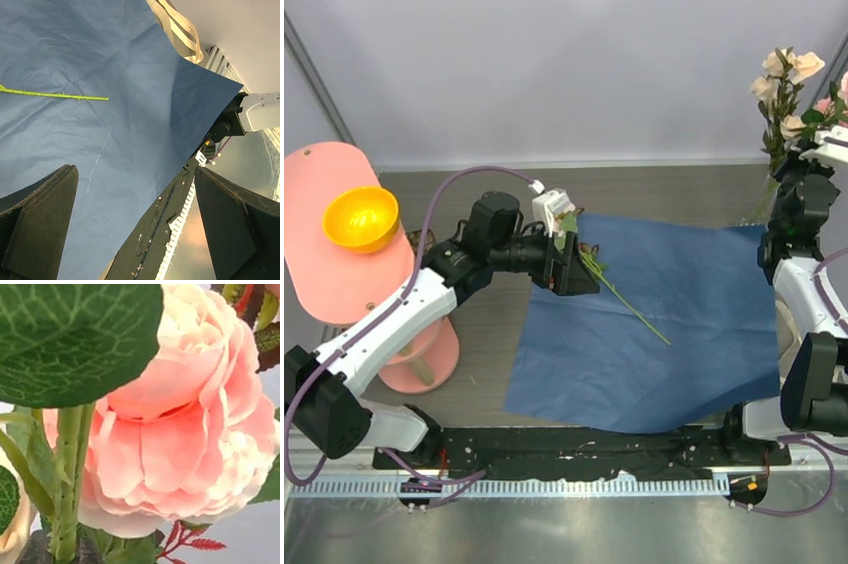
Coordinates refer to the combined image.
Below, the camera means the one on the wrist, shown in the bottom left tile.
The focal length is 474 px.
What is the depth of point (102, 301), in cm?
7.4
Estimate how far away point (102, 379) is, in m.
0.086
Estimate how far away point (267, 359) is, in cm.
14.2
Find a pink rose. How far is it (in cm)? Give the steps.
Position in the image: (184, 433)
Opposite edges: (127, 537), (246, 325)
Size in pixels = √((246 − 127)² + (537 − 325)²) = 243 px
Physical size ≈ 6.6 cm
Distance = focal length × physical size / size in pixels = 474 × 6.6 / 243 = 12.9 cm
